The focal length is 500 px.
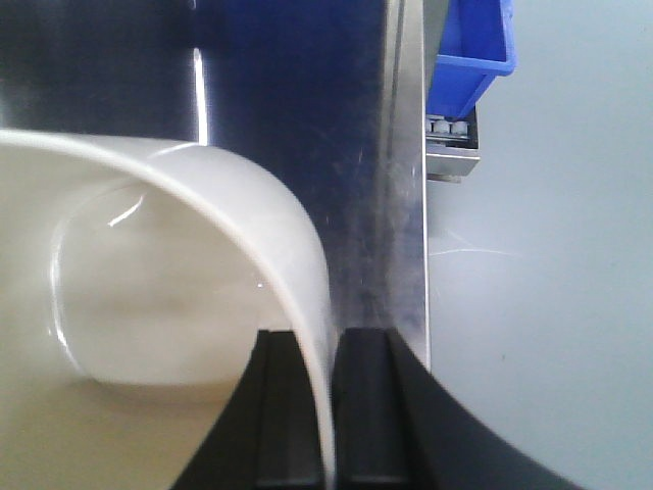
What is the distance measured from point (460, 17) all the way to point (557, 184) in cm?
44.5

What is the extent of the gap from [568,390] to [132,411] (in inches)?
42.01

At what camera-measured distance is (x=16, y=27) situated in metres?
0.40

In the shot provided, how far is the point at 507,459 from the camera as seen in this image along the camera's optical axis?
0.07 m

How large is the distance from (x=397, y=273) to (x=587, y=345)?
969 mm

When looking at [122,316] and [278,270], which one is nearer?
[278,270]

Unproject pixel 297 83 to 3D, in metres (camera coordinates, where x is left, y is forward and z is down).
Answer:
(0.021, 0.362, -0.104)

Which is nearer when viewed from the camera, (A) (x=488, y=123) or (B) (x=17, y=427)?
(B) (x=17, y=427)

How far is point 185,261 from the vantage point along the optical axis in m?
0.17

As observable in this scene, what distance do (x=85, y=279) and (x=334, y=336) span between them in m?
0.12

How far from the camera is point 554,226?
1.16 metres

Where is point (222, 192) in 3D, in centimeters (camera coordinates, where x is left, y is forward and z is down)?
(2.1, 10.0, -0.7)

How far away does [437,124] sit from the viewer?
3.315 ft

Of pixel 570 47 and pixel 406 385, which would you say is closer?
pixel 406 385

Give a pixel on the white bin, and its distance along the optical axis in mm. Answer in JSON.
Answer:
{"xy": [154, 287], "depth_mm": 172}

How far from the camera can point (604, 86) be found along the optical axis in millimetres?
1269

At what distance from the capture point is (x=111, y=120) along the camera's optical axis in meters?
0.36

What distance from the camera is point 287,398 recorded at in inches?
3.41
